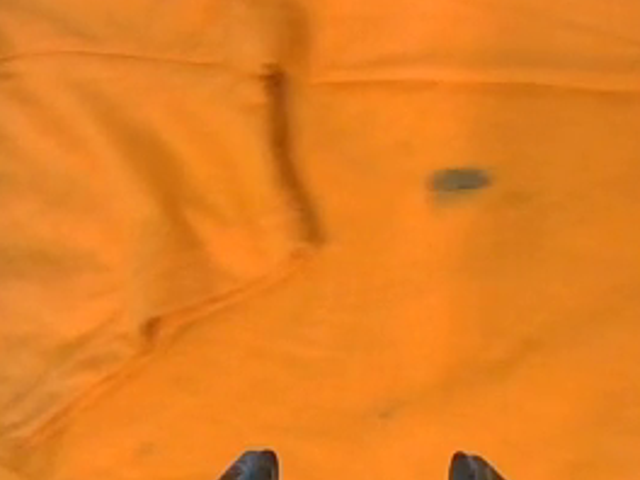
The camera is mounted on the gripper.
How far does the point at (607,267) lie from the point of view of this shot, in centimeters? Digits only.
29.3
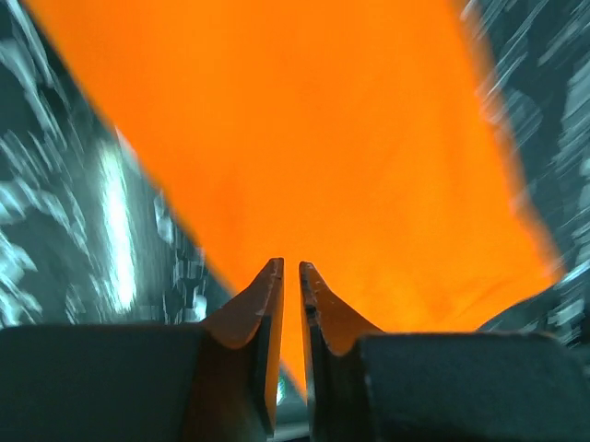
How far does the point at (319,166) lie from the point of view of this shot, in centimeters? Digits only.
22.0
